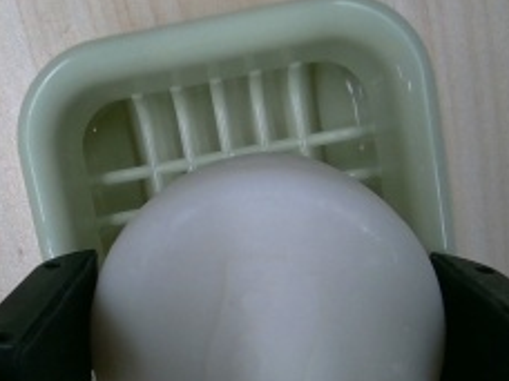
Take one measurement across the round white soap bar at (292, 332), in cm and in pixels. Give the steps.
True span ~ 5.4 cm
Edge pixels: (95, 316), (440, 345)
Apparent span = sqrt((440 - 95)**2 + (345 - 316)**2) = 346 px
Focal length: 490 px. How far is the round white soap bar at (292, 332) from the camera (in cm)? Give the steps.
Depth = focal length * true span / apparent span = 490 * 5.4 / 346 = 7.6 cm
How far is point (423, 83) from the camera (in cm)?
9.3
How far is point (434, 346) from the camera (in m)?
0.075
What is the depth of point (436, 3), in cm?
12.3
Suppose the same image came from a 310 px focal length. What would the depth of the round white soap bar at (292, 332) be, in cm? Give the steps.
Depth = focal length * true span / apparent span = 310 * 5.4 / 346 = 4.8 cm
